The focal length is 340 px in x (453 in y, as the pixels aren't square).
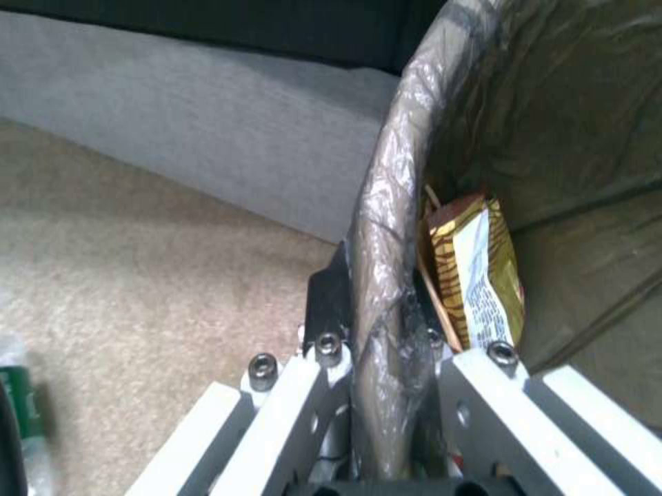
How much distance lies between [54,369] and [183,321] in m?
0.147

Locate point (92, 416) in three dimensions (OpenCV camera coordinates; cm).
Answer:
(-27.4, 14.3, 38.2)

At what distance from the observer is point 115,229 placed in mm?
462

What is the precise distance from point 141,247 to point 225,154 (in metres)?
0.155

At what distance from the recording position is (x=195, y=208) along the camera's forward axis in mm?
491

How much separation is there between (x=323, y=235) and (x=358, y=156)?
13.9cm

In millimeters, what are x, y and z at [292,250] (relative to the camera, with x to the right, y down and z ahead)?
(-55, 0, 498)

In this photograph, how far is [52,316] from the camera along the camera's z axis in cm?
41.2

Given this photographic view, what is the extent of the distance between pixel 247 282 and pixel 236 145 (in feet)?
0.465

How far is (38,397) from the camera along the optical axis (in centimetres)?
38.1

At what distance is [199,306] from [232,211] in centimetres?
11.6

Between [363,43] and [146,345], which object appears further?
[146,345]

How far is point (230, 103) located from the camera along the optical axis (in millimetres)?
375

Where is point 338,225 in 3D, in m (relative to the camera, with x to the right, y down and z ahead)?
(0.012, -0.027, 0.479)

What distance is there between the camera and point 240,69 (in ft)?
1.124

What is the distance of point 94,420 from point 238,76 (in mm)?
334

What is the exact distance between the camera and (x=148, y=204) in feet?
1.580

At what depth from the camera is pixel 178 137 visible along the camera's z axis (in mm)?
431

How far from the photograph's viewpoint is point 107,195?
1.561ft

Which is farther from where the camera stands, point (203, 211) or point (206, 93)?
point (203, 211)
